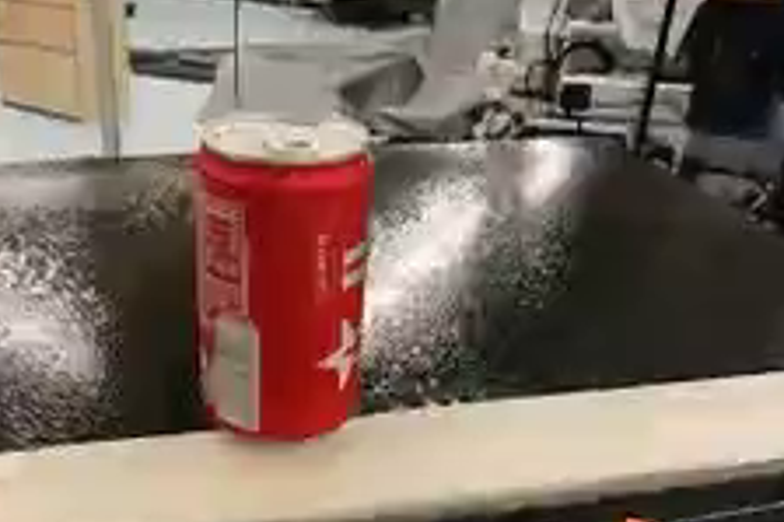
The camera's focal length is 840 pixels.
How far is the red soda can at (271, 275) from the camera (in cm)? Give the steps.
Real span ≈ 5.5 cm
Edge pixels: (197, 275), (365, 275)
Span in pixels = 365 - 197 = 168 px
Depth = focal length × real span / span in pixels = 840 × 5.5 / 168 = 27.5 cm
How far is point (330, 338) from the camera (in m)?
0.279
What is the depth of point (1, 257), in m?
0.441
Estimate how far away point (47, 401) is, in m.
0.327
